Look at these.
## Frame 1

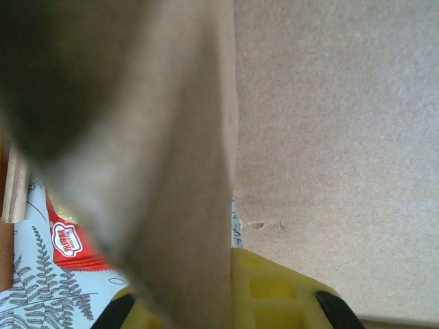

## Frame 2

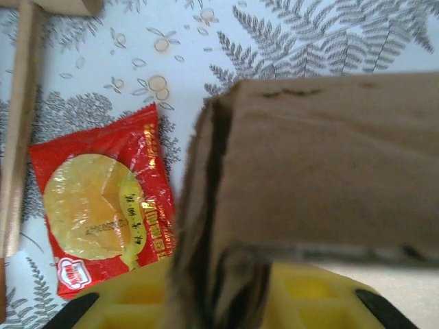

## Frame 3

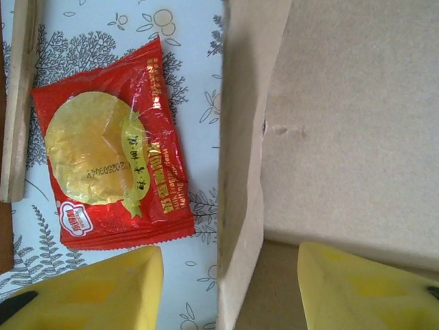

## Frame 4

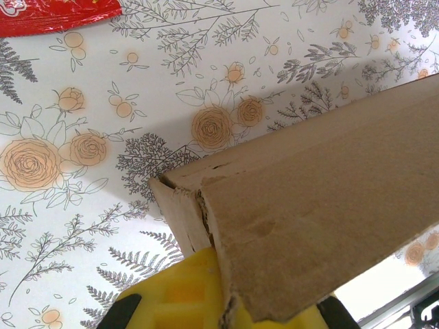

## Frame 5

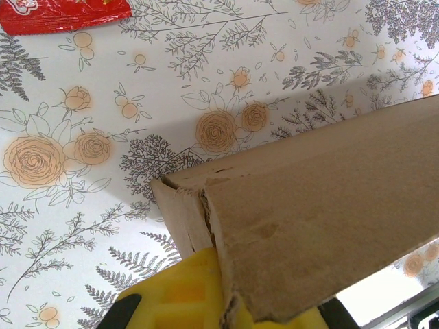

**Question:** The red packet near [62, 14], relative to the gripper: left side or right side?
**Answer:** Left

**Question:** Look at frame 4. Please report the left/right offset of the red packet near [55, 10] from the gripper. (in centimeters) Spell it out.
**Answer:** Twelve centimetres left

